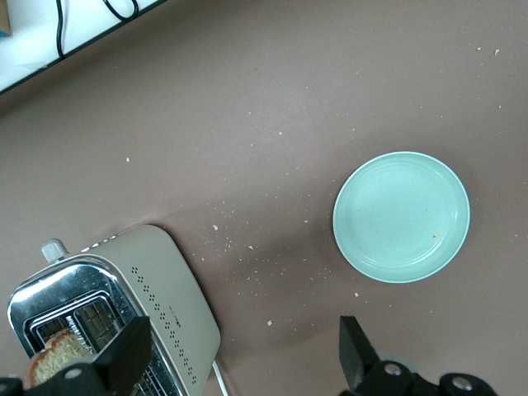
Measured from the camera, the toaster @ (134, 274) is 37.6 centimeters away.
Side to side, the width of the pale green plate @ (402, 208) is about 19.9 centimeters.
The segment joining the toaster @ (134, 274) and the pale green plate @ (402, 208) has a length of 38.5 centimeters.
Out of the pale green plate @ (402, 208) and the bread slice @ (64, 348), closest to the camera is the bread slice.
